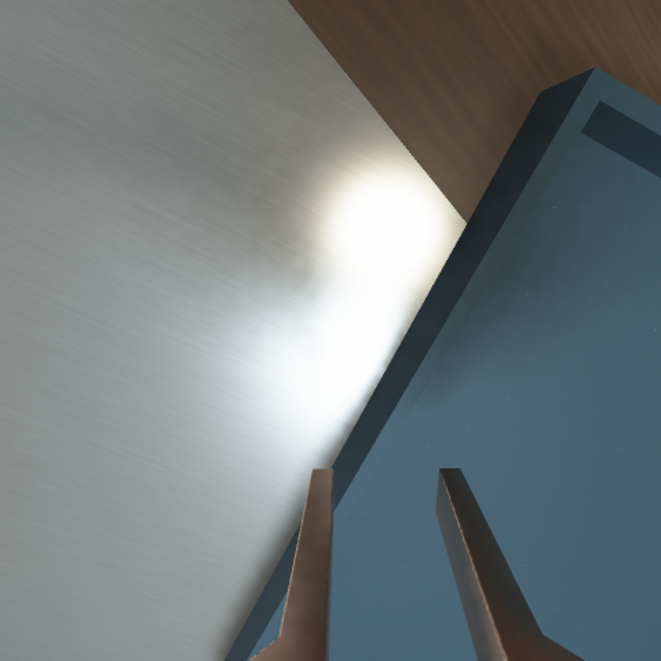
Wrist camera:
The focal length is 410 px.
wrist view, fingers at the surface at x=219, y=342, up or down?
Answer: up
What is the projected distance from the fingertips to the tray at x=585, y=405 along the approach direction? Use centimetres. A rough figure will do.
Answer: ~3 centimetres
how far left-right is the tray relative to the hand
Use centimetres. A rough figure will do.
Answer: right by 6 centimetres
